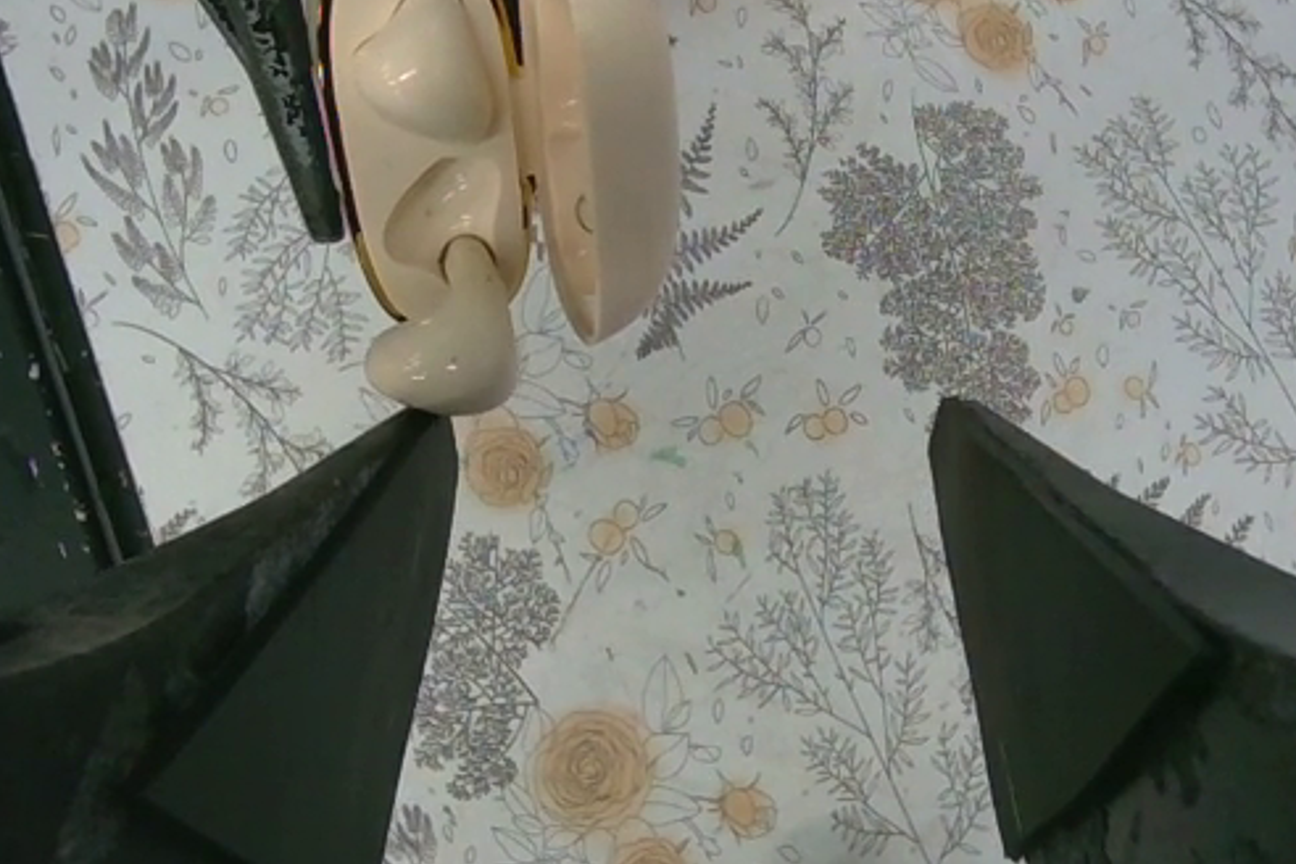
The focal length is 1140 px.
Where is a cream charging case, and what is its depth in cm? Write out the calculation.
Position in the image: (488, 130)
Endpoints: (338, 173), (676, 121)
Apparent size = √((676 − 338)² + (173 − 121)²) = 342 px
Actual size ≈ 4.2 cm
Distance from the camera = focal length × actual size ÷ apparent size = 1140 × 4.2 ÷ 342 = 14.0 cm
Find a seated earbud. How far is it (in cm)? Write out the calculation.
Position in the image: (443, 359)
Endpoints: (411, 407), (504, 285)
Apparent size = √((504 − 411)² + (407 − 285)²) = 153 px
Actual size ≈ 1.9 cm
Distance from the camera = focal length × actual size ÷ apparent size = 1140 × 1.9 ÷ 153 = 14.2 cm
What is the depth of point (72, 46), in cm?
38.9
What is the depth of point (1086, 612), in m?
0.090
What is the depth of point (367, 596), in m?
0.110
